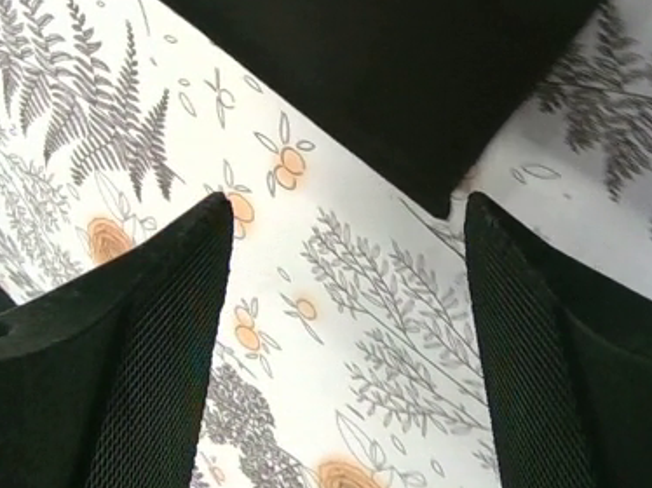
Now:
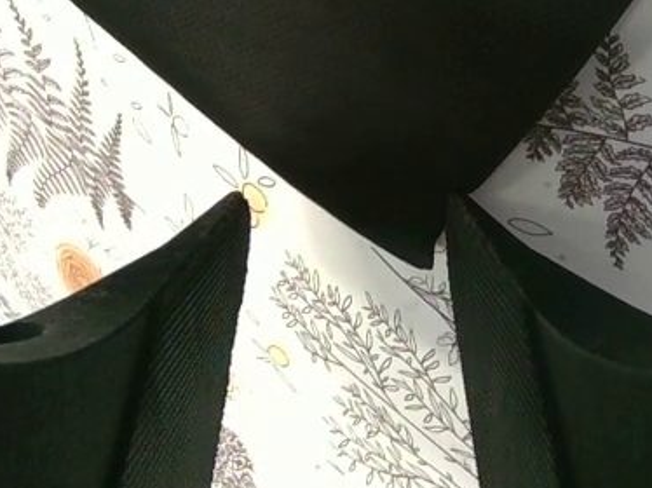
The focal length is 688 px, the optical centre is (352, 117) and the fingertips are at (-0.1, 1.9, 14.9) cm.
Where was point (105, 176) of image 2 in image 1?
[147, 150]
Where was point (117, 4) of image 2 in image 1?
out of view
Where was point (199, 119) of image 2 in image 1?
[247, 90]
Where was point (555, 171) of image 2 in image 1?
[563, 121]
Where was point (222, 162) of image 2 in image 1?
[263, 130]
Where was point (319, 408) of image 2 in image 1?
[343, 356]
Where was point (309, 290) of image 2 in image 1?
[340, 243]
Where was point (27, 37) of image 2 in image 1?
[78, 22]
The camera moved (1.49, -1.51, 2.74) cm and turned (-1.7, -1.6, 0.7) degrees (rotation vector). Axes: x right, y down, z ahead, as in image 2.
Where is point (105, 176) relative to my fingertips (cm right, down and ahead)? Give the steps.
Match in image 1: (147, 150)
Lens distortion: small
Without the rotation = (147, 150) rotated by (1.7, 1.6, -0.7) degrees = (168, 132)
Shift in x = 168 - 105 = 63 px
Pixels from centre = 168 - 352 = -184 px
Depth = (focal length * move right - pixels from centre * move ahead) / shift = (688 * 1.49 - (-184) * 2.74) / 63 = (1025.12 - (-504.16)) / 63 = 1529.28 / 63 = 24.3 cm
Right of the camera = (x - centre x) * depth / focal length = (105 - 352) * 24.3 / 688 = -8.7 cm
Down from the camera = (y - centre y) * depth / focal length = (176 - 117) * 24.3 / 688 = 2.1 cm
From the fingertips = (right, down, depth) - fingertips = (-8.7, 2.1, 24.3) - (-0.1, 1.9, 14.9) = (-8.6, 0.2, 9.4) cm
Would closing now pinch that exact spot? no
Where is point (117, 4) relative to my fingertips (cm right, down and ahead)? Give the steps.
Match in image 1: out of view, so can't triangulate
Depth by eye ≈ 18.3 cm
Right of the camera = (x - centre x) * depth / focal length = (117 - 352) * 18.3 / 688 = -6.3 cm
Down from the camera = (y - centre y) * depth / focal length = (4 - 117) * 18.3 / 688 = -3.0 cm
From the fingertips = (right, down, depth) - fingertips = (-6.3, -3.0, 18.3) - (-0.1, 1.9, 14.9) = (-6.2, -4.9, 3.4) cm
Would closing now pinch that exact spot? no
